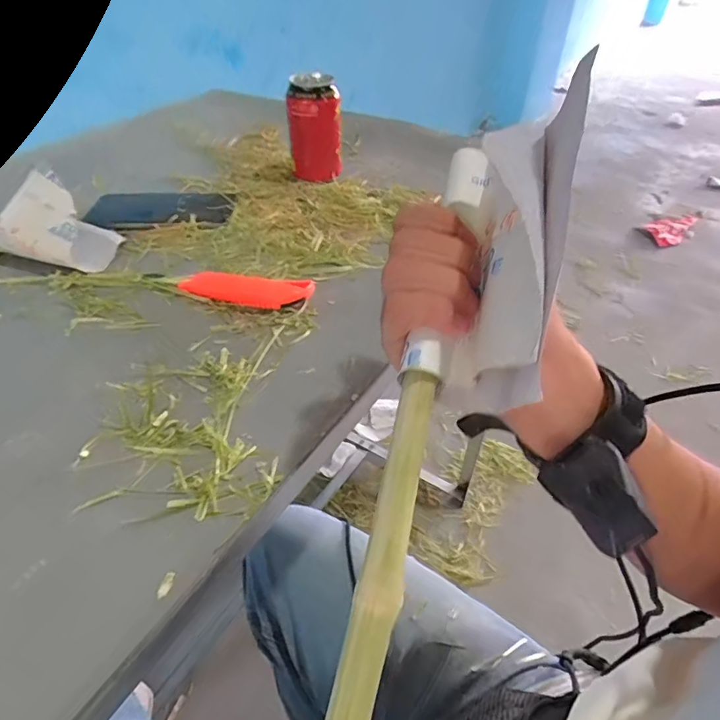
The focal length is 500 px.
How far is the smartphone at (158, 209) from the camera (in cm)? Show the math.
Opposite edges: (85, 214), (233, 210)
True span parallel to the image plane ≈ 16.7 cm
Span in the image = √((233 − 85)² + (214 − 210)²) = 148 px
Depth = focal length × true span ÷ span in the image = 500 × 16.7 ÷ 148 = 56.4 cm
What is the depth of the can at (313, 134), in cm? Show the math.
Opposite edges: (314, 72), (318, 183)
True span parallel to the image plane ≈ 13.3 cm
Span in the image = √((318 − 314)² + (183 − 72)²) = 111 px
Depth = focal length × true span ÷ span in the image = 500 × 13.3 ÷ 111 = 59.9 cm
